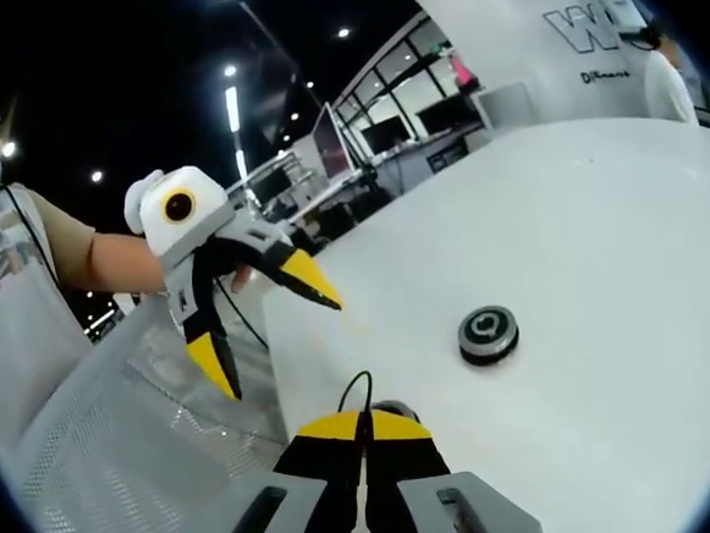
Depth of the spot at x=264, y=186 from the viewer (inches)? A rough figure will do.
130 inches, roughly.

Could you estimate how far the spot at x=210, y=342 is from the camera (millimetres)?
The spot at x=210, y=342 sits about 147 millimetres away.

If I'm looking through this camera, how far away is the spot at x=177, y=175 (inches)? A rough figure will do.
6 inches.

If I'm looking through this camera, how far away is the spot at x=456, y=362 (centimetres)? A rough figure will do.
16 centimetres from the camera.

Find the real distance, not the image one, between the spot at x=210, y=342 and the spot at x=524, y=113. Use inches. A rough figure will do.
Close to 74 inches.

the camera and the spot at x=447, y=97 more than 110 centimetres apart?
Yes.

